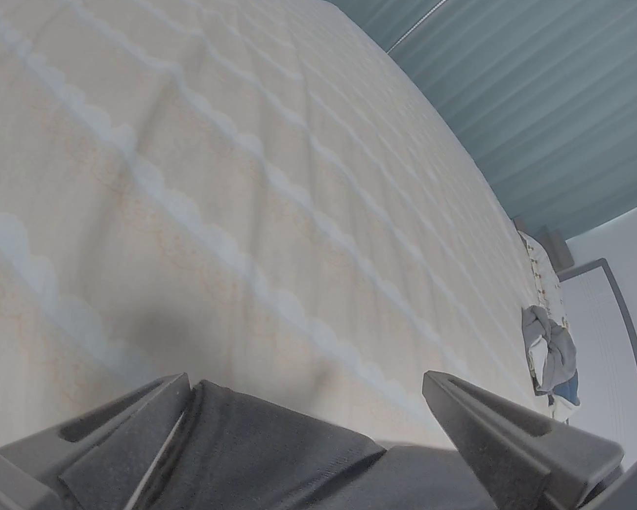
[request] How far from the camera would you say pixel 435,318 is? [millimetres] Digits only.
[reply] 262
[request] Which one is less deep in the scene, pixel 263,203 or pixel 228,381?
[reply] pixel 228,381
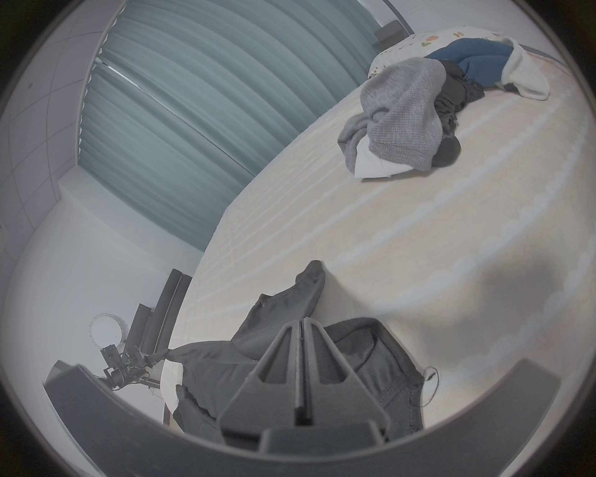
[request] How far from the camera would you say pixel 416,142 is? [millimetres] Digits only.
[reply] 140
[request] Which one is less deep in the scene, pixel 164,251 or pixel 420,357?
[reply] pixel 420,357
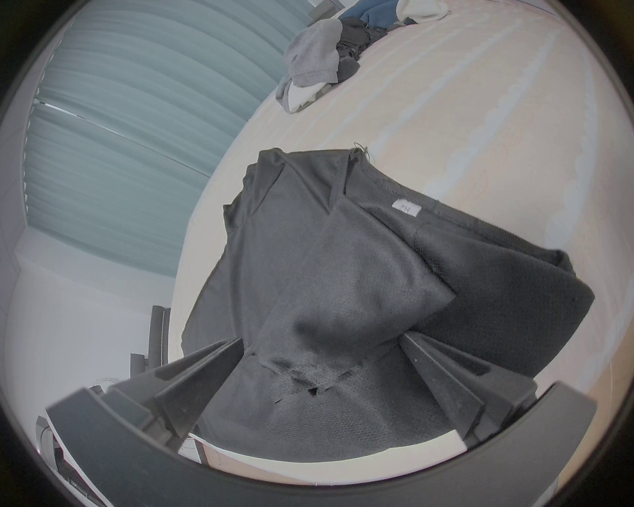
[request] How far from the camera would you say pixel 200,226 is? [millimetres] Digits only.
[reply] 672
[request] Which one is less deep in the scene, pixel 348,346 or pixel 315,152?
[reply] pixel 348,346
